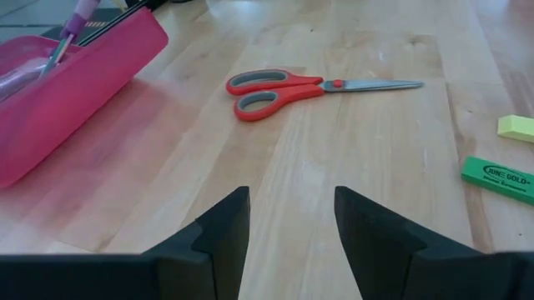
Is the green eraser at (486, 174) found on the right side of the jaws from the camera's view?
yes
how far till the fingertips are even with the green eraser at (486, 174)
Report lengths in m. Leave out the unit.
0.067
In the wrist image, what vertical offset does the red scissors have from the end effector's pointing axis (m)?
0.024 up
distance left right from fingers to the red scissors (m)?
0.007 left
From the fingertips, how far forward (along the gripper axis) is the red scissors (m)? Leave out the unit.
0.190
